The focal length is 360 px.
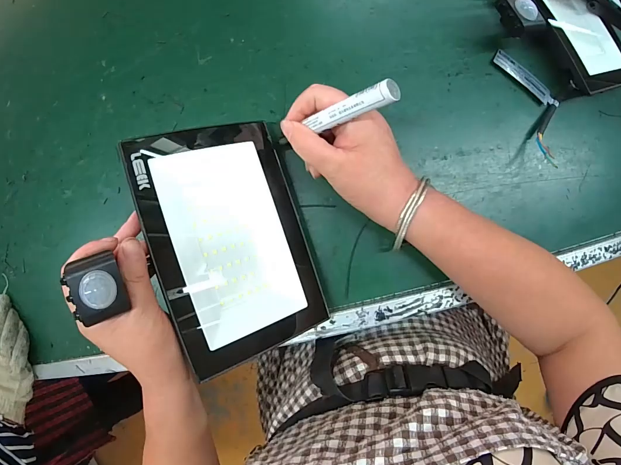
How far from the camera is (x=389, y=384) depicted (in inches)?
10.29

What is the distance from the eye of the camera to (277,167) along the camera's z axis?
31.3cm

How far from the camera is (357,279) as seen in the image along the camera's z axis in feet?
1.08

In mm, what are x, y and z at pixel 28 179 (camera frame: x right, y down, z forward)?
(-355, -81, 355)

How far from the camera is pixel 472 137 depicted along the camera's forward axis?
1.028 feet

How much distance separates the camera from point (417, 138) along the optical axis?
0.32 metres

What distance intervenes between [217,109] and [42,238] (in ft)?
0.89

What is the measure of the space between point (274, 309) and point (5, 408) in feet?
1.39

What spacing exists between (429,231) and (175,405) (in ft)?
0.77

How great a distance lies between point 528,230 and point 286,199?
0.24 metres

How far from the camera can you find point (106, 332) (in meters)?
0.20

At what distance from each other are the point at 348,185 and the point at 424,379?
0.16 metres

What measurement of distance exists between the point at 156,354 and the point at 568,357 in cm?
31.8

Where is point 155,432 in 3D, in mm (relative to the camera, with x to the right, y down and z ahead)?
(-125, 163, 242)

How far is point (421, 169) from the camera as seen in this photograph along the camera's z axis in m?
0.32

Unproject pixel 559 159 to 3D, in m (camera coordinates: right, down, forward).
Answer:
(0.261, -0.084, 0.304)

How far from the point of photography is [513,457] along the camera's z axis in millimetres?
141

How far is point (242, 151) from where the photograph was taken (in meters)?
0.29
